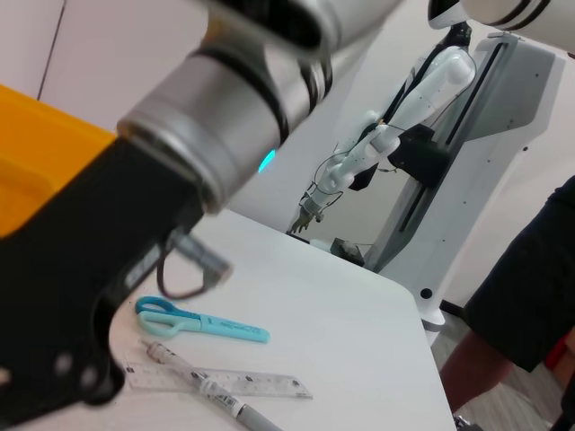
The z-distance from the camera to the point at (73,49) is 30 in.
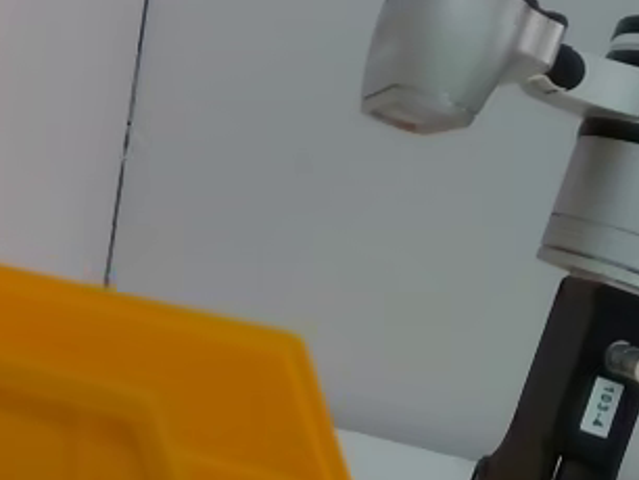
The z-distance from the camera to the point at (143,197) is 35 in.
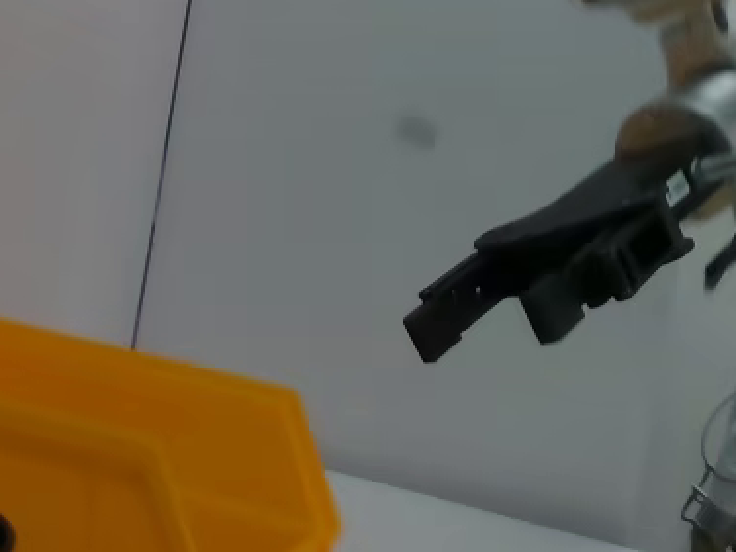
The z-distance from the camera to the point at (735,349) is 103 in.
